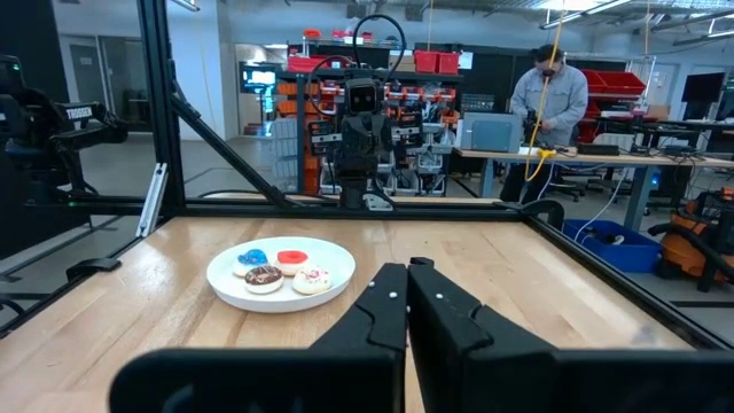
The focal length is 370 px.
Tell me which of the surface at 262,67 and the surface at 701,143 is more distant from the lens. the surface at 262,67
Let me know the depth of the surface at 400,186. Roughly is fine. 2.4 meters
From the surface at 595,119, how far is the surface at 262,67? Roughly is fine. 3.7 meters
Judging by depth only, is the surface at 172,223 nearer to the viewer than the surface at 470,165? yes
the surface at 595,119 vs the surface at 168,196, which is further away the surface at 595,119
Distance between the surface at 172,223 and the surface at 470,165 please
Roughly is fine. 2.5 meters
